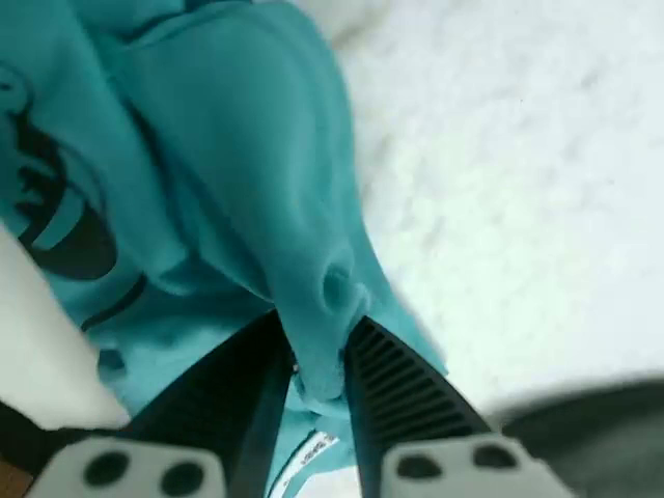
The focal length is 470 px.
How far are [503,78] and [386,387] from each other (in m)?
0.114

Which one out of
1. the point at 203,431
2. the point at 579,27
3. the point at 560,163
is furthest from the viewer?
the point at 560,163

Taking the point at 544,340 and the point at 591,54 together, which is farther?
the point at 544,340

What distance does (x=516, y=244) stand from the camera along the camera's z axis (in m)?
0.190

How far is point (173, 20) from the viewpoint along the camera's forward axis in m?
0.141

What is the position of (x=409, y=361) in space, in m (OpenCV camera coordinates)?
(0.015, 0.026, 0.110)

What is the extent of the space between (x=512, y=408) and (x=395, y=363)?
0.503 ft

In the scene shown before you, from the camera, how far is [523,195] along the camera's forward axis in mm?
180

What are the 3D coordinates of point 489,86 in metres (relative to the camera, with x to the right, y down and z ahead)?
(0.050, -0.056, 0.160)

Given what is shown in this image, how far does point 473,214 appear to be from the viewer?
0.606ft

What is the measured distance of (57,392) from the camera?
9.74 inches

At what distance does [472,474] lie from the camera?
2.83 inches

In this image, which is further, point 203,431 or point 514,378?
point 514,378

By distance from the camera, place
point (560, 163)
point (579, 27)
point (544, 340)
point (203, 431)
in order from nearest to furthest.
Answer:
point (203, 431)
point (579, 27)
point (560, 163)
point (544, 340)

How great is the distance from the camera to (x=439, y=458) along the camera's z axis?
76 millimetres

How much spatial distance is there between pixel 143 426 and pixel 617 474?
22.2 centimetres

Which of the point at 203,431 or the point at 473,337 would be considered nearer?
the point at 203,431

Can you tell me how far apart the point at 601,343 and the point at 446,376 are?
0.070m

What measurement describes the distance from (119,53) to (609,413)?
0.822ft

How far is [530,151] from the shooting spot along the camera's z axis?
17.1 centimetres

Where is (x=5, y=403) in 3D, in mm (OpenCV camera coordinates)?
(-184, 84, 254)

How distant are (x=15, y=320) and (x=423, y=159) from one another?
0.207 m

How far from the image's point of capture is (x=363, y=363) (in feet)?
0.367
